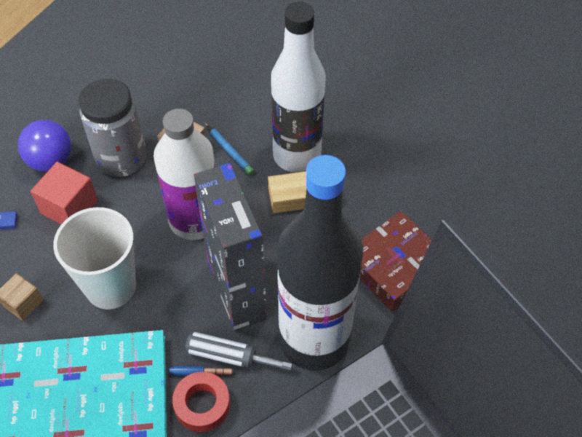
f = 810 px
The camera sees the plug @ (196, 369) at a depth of 845 mm.
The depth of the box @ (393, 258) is 895 mm.
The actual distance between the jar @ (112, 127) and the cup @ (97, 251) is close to 140 mm.
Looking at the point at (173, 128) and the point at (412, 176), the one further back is the point at (412, 176).
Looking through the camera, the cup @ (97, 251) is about 895 mm away.
